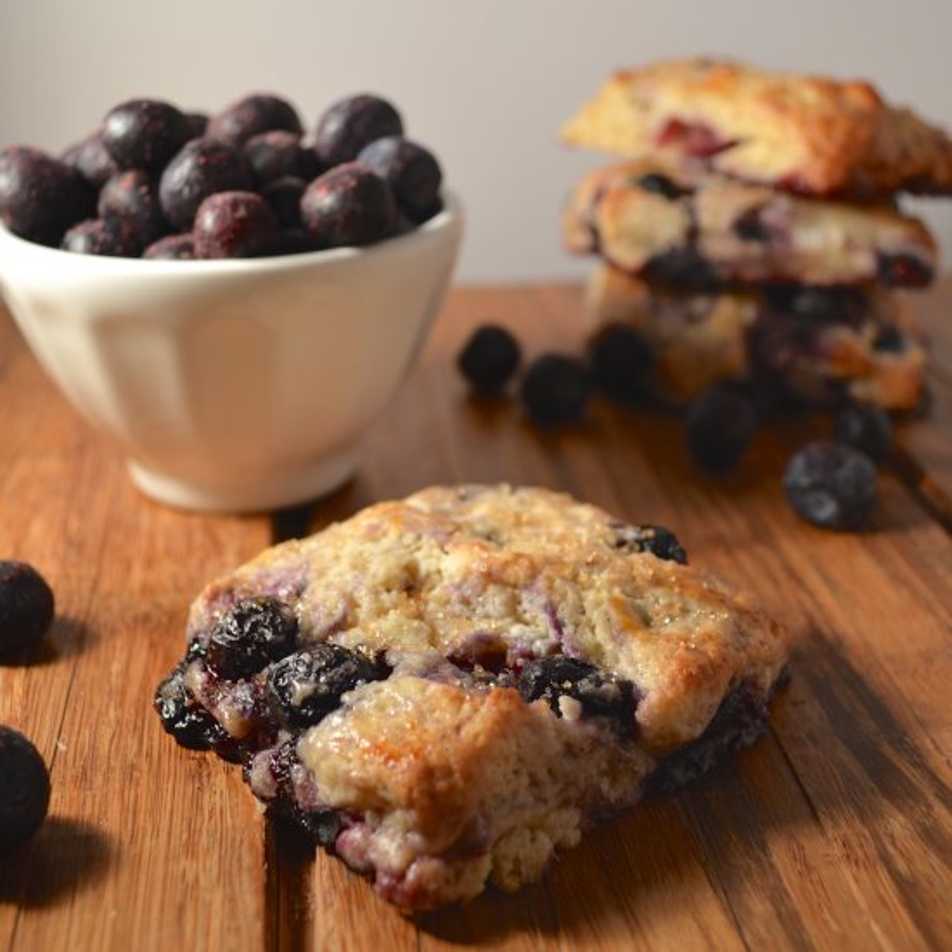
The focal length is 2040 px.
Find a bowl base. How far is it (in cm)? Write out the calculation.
Position in the image: (248, 490)
Opposite edges: (141, 490), (352, 475)
Span in the image = √((352 - 141)² + (490 - 475)²) = 212 px
Physical span ≈ 3.7 cm
Depth = focal length · physical span / span in the image = 2040 · 3.7 / 212 = 35.6 cm
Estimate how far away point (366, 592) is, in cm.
29.2
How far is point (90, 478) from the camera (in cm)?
37.2
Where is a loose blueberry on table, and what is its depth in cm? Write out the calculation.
Position in the image: (831, 485)
Opposite edges: (788, 463), (873, 508)
Span in the image = √((873 - 788)² + (508 - 463)²) = 96 px
Physical span ≈ 1.7 cm
Depth = focal length · physical span / span in the image = 2040 · 1.7 / 96 = 36.1 cm
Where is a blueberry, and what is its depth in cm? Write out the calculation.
Position in the image: (315, 682)
Opposite edges: (269, 705), (369, 658)
Span in the image = √((369 - 269)² + (705 - 658)²) = 110 px
Physical span ≈ 1.5 cm
Depth = focal length · physical span / span in the image = 2040 · 1.5 / 110 = 27.8 cm
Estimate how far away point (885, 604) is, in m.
0.332
